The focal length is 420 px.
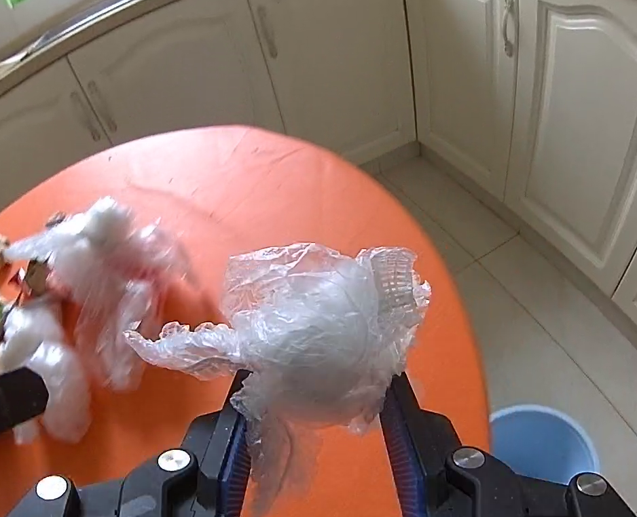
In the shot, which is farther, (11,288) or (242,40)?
(242,40)

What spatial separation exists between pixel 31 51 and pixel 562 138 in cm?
127.6

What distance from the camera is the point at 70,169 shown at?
0.416 meters

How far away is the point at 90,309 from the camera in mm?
214

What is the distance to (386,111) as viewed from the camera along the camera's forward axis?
4.083 ft

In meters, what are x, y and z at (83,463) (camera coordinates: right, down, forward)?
(-0.128, 0.110, 0.181)

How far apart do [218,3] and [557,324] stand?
113.3 cm

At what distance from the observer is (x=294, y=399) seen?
0.329ft

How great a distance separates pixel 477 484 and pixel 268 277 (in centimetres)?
7.7

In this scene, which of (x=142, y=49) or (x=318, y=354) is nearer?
(x=318, y=354)

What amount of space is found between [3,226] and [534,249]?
3.952 ft

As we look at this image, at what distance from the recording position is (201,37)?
34.02 inches

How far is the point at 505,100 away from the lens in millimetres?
892

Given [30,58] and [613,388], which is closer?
[30,58]

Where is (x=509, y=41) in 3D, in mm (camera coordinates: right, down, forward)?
(421, -484, 763)

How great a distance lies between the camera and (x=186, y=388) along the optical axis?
204 mm

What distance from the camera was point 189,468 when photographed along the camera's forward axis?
72mm

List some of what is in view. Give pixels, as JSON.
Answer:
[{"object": "crumpled clear plastic wad", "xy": [319, 342]}]
